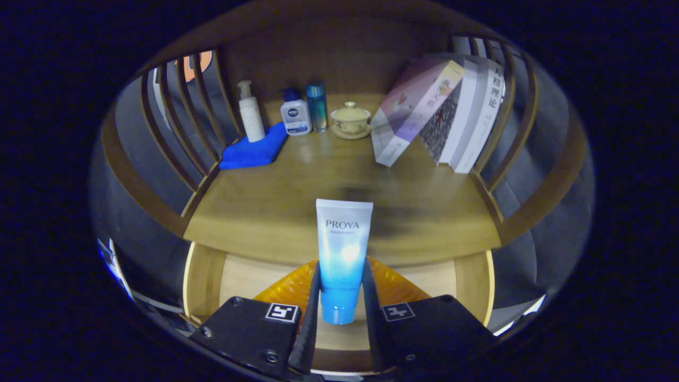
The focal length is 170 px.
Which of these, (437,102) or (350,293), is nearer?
(350,293)

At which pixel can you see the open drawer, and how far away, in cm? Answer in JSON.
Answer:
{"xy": [249, 276], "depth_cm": 25.0}

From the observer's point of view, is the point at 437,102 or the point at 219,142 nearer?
the point at 437,102

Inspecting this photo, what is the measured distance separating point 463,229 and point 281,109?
403mm

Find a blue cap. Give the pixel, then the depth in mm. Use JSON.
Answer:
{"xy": [290, 95], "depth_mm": 273}

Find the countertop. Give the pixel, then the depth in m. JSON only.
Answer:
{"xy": [265, 212], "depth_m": 0.222}

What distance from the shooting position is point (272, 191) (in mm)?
248

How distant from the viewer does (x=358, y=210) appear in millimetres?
118

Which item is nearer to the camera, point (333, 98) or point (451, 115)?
point (451, 115)

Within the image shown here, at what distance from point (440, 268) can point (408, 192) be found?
16.4cm

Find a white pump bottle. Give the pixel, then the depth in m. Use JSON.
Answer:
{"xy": [250, 112], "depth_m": 0.294}

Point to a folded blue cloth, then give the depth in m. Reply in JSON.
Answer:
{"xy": [252, 151], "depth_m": 0.289}

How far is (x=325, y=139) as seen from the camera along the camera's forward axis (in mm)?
339

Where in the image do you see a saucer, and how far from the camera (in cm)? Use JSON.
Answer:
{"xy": [349, 136], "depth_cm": 31.7}

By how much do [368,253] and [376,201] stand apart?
82mm

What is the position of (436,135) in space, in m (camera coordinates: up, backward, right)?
(0.126, -0.273, 0.174)

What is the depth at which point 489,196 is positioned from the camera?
20.2 cm

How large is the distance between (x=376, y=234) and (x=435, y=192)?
118 mm

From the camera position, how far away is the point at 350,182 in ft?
0.82

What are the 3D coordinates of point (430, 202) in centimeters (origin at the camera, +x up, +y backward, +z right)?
(-1.4, -21.6, 12.0)

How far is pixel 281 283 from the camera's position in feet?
0.29

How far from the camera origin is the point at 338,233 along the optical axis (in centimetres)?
11.9

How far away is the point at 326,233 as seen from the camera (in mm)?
119
